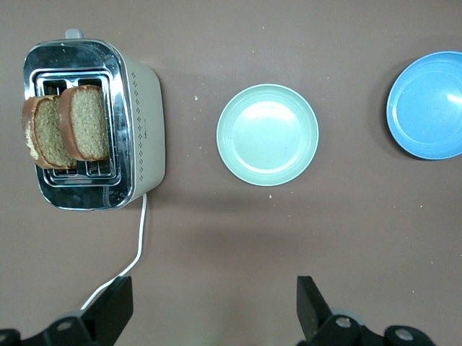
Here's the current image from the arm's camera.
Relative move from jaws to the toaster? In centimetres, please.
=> Left by 23.6cm / up by 19.8cm / forward by 24.4cm
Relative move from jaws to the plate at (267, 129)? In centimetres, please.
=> Right by 7.8cm / up by 12.1cm / forward by 41.1cm
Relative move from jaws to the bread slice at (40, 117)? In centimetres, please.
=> Left by 24.9cm / up by 12.3cm / forward by 21.9cm
